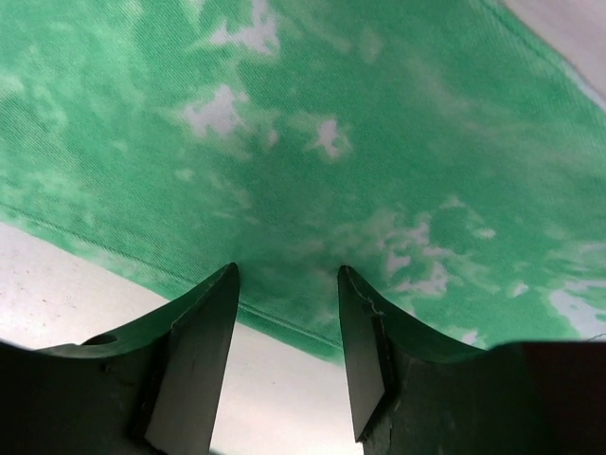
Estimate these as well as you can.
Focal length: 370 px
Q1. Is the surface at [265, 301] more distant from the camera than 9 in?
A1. no

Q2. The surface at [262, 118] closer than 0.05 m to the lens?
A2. no

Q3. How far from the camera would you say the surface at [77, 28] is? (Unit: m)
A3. 0.104 m

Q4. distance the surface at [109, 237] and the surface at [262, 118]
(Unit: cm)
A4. 8.0 cm

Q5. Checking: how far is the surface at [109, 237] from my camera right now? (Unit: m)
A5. 0.145 m

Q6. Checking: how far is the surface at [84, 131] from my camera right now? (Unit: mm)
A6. 121 mm

